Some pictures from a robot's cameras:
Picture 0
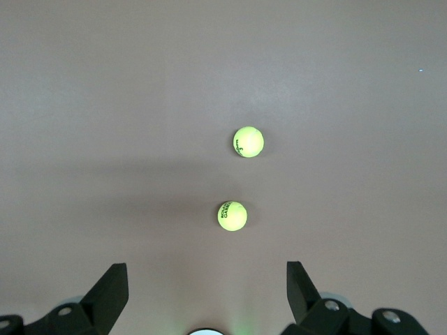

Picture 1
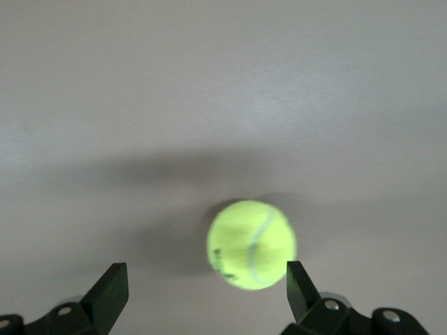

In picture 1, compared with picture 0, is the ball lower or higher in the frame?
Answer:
lower
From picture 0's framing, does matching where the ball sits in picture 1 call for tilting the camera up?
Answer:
yes
